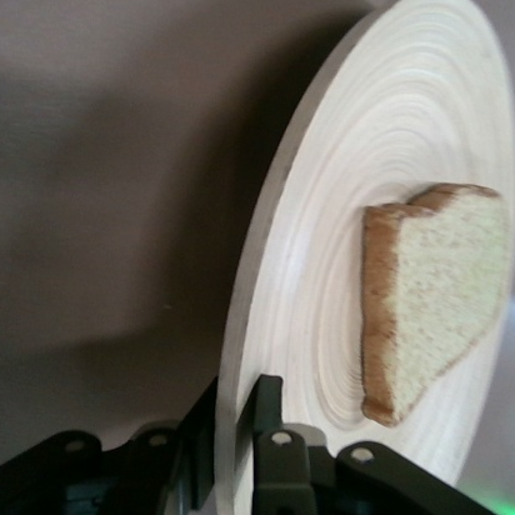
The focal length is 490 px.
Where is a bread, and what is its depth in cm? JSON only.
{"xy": [435, 251], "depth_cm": 24.5}
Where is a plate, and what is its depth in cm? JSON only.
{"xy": [408, 109], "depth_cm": 21.3}
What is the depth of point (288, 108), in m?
0.20
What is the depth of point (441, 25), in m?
0.20
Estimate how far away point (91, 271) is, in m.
0.15
